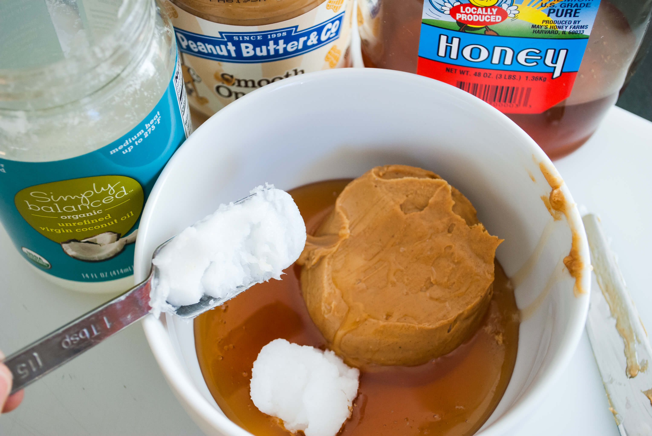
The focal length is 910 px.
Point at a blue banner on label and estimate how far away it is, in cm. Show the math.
Position in the image: (260, 43)
Endpoints: (179, 49), (338, 35)
Apparent span = √((338 − 179)² + (49 − 35)²) = 160 px
Physical span ≈ 6.5 cm
Distance from the camera = focal length × physical span ÷ apparent span = 910 × 6.5 ÷ 160 = 37.0 cm
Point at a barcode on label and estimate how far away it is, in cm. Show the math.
Position in the image: (497, 93)
Endpoints: (455, 85), (529, 98)
Apparent span = √((529 − 455)² + (98 − 85)²) = 75 px
Physical span ≈ 3.2 cm
Distance from the camera = focal length × physical span ÷ apparent span = 910 × 3.2 ÷ 75 = 38.8 cm
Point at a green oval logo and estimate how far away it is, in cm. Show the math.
Position in the image: (84, 213)
Endpoints: (19, 212), (139, 214)
Apparent span = √((139 − 19)² + (214 − 212)²) = 120 px
Physical span ≈ 4.4 cm
Distance from the camera = focal length × physical span ÷ apparent span = 910 × 4.4 ÷ 120 = 33.4 cm
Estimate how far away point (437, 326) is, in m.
0.35
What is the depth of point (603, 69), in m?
0.38
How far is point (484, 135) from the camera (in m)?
0.36
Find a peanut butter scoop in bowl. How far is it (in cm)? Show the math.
Position in the image: (398, 268)
Endpoints: (356, 364), (439, 177)
Apparent span = √((439 − 356)² + (364 − 177)²) = 205 px
Physical span ≈ 8.2 cm
Distance from the camera = focal length × physical span ÷ apparent span = 910 × 8.2 ÷ 205 = 36.4 cm
